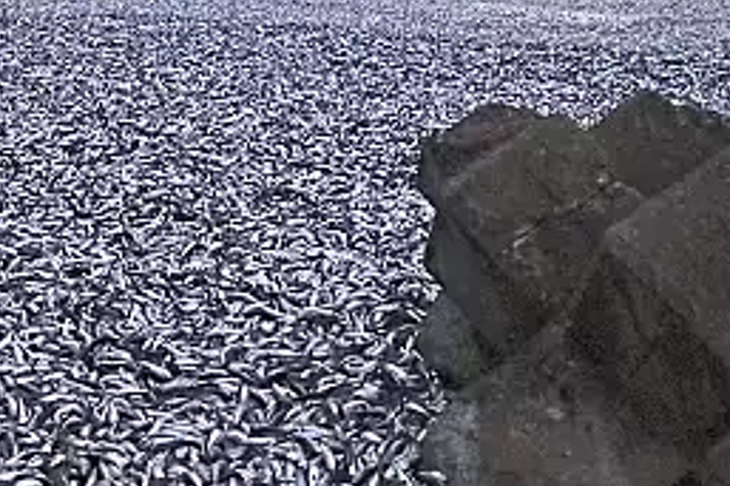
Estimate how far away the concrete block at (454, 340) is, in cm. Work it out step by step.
Edge pixels: (432, 300), (481, 374)
Physical size: about 31.2 cm
Apparent size = sqrt((481 - 432)^2 + (374 - 300)^2) = 89 px
Focal length: about 1220 px
Depth = focal length * physical size / apparent size = 1220 * 31.2 / 89 = 427.7 cm
